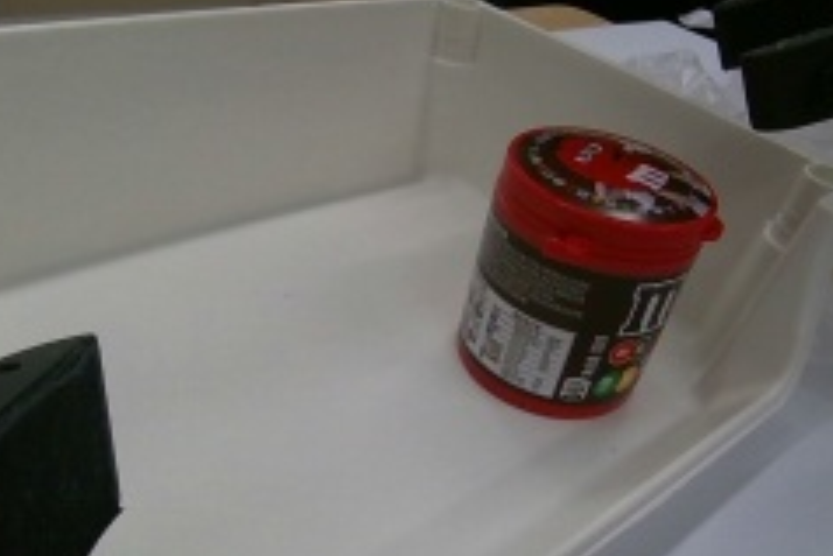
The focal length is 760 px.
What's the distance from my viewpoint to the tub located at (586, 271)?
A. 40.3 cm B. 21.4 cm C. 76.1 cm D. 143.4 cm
B
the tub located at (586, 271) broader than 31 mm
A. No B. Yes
B
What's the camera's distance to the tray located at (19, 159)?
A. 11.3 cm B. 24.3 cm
B
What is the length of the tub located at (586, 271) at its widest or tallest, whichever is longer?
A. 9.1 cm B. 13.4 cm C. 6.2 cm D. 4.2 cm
A
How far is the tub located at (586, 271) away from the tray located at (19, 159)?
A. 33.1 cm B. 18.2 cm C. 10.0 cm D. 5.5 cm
B
